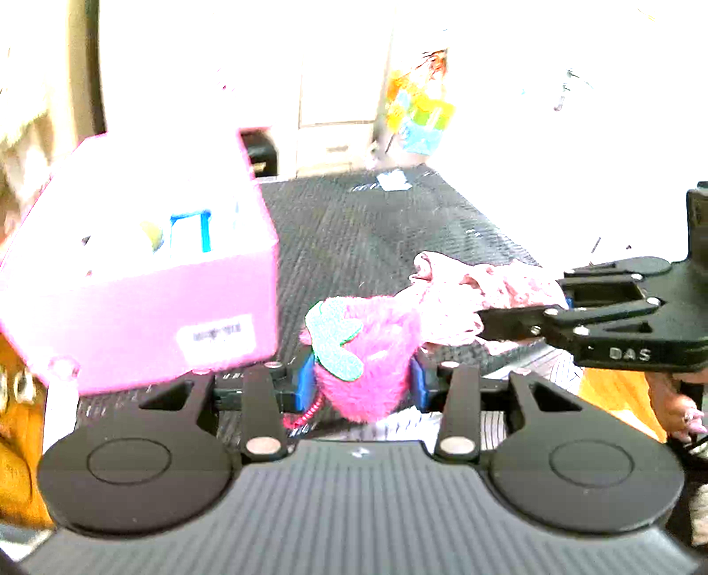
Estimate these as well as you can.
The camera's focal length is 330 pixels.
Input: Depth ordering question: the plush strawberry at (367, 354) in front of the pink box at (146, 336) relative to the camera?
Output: Yep.
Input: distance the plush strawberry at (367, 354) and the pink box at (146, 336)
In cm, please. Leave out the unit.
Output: 14.9
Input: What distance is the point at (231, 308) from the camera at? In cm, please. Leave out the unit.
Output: 19.5
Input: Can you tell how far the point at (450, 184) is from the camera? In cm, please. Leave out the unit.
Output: 53.9
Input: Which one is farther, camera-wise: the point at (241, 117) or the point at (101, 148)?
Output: point at (241, 117)
